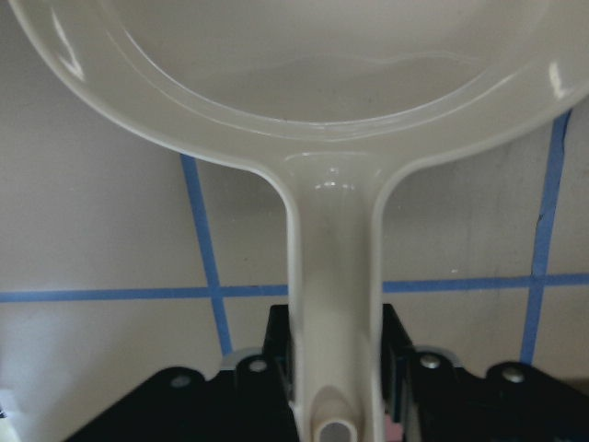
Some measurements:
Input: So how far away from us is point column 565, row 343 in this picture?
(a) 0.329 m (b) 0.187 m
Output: (a)
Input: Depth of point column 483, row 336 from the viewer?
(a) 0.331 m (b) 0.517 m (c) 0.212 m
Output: (a)
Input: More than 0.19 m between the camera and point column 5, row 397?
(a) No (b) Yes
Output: (b)
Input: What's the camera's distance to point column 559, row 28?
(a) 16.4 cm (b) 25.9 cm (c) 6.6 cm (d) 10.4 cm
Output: (a)
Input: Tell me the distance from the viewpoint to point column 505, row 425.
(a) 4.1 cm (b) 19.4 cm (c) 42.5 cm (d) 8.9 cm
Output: (d)
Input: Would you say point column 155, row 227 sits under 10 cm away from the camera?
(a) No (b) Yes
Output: (a)
